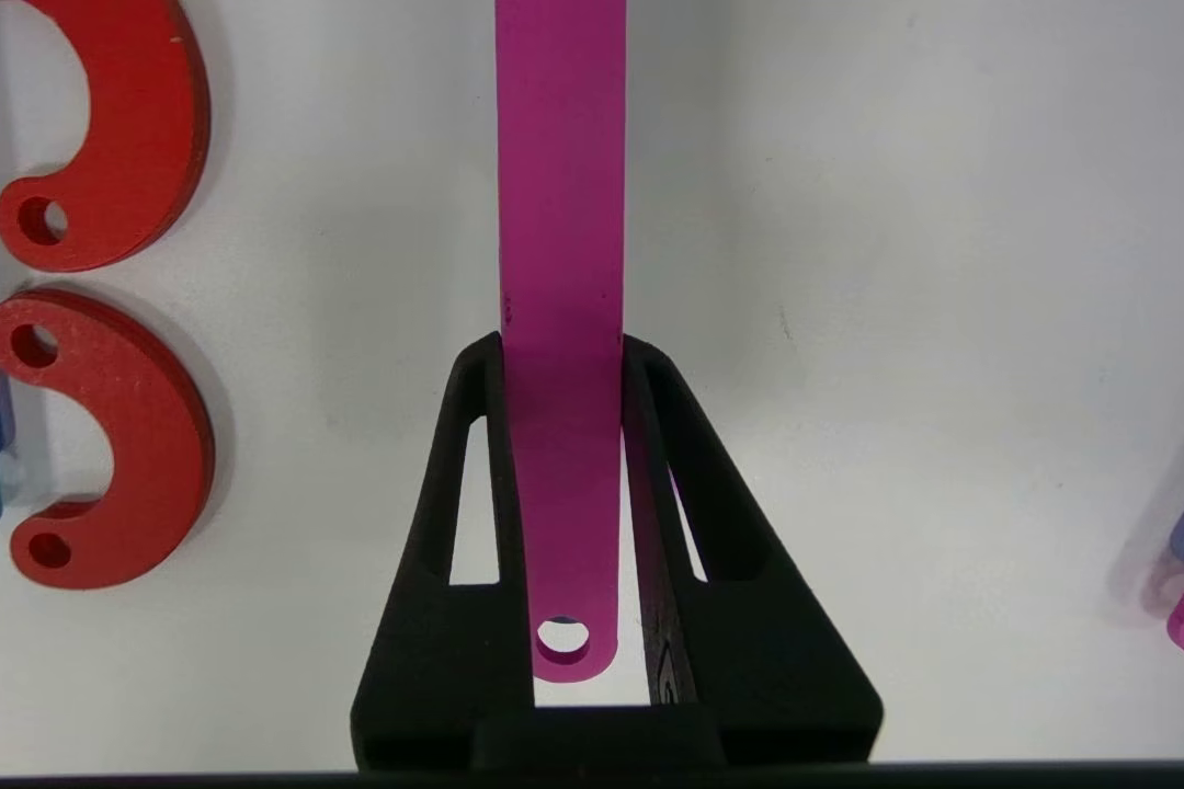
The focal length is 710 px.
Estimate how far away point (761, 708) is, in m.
0.066
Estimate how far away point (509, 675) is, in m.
0.070
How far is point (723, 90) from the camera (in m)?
0.144
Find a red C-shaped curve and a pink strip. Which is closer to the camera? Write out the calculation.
Red C-shaped curve: at (88, 544), depth ≈ 16.4 cm
Pink strip: at (560, 36), depth ≈ 10.4 cm
Depths: 10.4 < 16.4
Closer to the camera: pink strip
